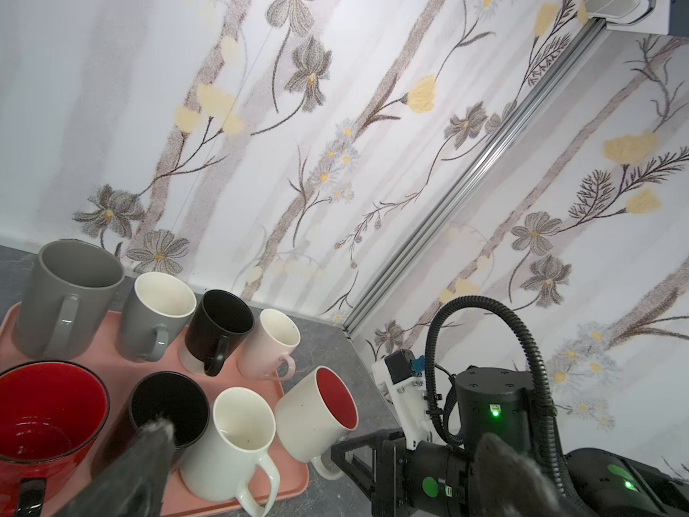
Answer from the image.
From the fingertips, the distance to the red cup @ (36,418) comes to 348mm.
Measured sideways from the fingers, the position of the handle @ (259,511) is 73mm left.
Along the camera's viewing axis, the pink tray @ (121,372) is 404mm out.
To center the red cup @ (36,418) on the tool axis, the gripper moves 272mm left and 161mm down.
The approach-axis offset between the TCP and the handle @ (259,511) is 143mm.
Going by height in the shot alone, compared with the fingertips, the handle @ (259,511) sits lower.
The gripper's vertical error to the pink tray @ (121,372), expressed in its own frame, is 205mm down.
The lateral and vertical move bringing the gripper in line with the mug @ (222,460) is 106mm left and 232mm down.
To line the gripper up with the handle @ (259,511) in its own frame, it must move 311mm down.
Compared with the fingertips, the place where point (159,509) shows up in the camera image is lower.
